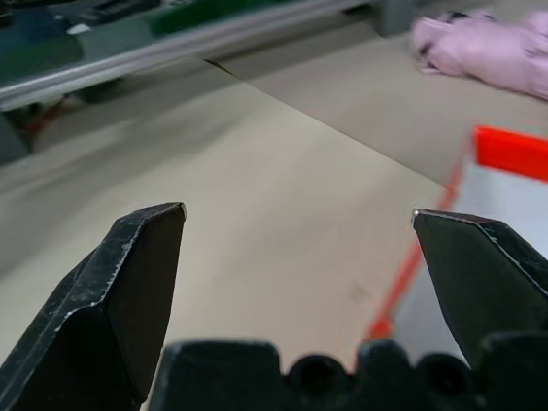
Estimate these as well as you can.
Looking at pixel x=63, y=150 and pixel x=136, y=197, what sits nearer the lens is pixel x=136, y=197.
Looking at pixel x=186, y=103 and pixel x=46, y=84, what sits nearer the lens is pixel x=46, y=84.
Looking at pixel x=324, y=159 and pixel x=272, y=100, what sits nearer the lens is pixel x=324, y=159.
